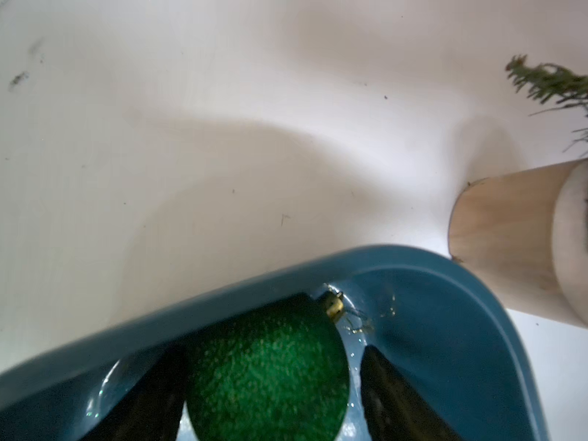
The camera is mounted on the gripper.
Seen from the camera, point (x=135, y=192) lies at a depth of 10.3 centimetres.
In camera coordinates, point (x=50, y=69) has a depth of 9.5 centimetres.
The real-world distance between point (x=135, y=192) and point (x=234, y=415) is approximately 9.0 centimetres.
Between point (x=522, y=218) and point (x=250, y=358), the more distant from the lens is point (x=522, y=218).
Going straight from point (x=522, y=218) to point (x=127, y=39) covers 19.8 centimetres.
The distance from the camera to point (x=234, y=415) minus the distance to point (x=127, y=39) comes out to -2.8 centimetres.
